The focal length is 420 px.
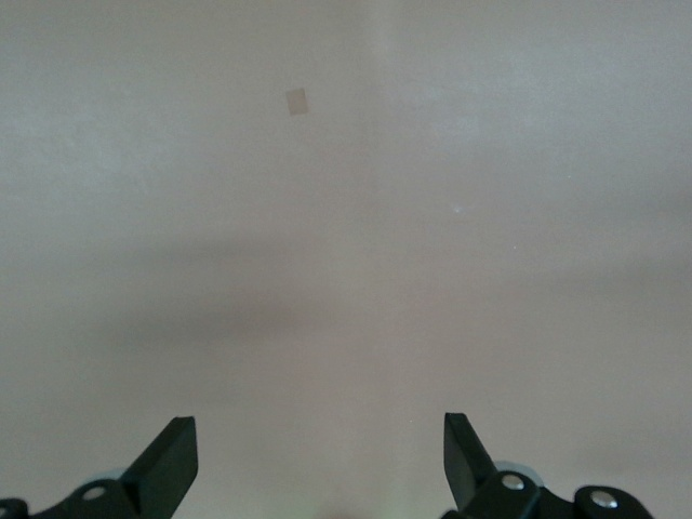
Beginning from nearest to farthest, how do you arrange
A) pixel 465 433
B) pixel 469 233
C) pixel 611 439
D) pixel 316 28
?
pixel 465 433
pixel 316 28
pixel 469 233
pixel 611 439

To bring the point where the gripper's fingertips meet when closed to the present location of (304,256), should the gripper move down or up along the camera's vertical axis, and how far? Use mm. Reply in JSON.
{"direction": "up", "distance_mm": 72}

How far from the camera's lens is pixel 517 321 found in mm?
584

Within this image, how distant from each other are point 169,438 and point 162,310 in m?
0.494

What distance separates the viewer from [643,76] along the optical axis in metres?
0.509

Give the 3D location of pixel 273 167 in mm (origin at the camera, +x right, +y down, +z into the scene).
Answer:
(-98, -124, 536)

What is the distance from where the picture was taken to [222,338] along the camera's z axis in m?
0.593

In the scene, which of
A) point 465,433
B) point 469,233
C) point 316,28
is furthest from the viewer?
point 469,233

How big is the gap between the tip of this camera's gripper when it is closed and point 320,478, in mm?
555

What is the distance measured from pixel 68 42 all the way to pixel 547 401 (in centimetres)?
79.6

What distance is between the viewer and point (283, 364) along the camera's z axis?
1.975 ft

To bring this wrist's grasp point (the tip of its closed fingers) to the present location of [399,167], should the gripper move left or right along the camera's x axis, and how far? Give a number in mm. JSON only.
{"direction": "right", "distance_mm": 74}

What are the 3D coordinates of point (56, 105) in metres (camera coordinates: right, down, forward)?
(-0.366, -0.199, 0.520)

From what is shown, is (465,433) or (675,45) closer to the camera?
(465,433)

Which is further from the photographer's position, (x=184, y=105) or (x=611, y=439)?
(x=611, y=439)

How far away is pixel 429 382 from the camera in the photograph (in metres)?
0.607

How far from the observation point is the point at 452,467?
0.467 feet

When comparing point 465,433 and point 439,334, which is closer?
point 465,433

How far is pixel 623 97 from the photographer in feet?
1.688

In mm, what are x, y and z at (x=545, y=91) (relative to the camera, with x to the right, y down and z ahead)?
(242, -213, 513)

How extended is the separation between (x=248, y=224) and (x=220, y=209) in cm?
4.1

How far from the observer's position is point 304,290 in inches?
22.63

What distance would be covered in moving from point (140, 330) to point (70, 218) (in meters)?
0.175

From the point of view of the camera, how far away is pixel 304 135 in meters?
0.527

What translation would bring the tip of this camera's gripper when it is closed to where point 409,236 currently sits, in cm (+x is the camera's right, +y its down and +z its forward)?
(9.0, -9.9, 39.2)

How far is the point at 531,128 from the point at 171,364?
58.5 cm

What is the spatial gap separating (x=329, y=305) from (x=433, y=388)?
0.197 metres
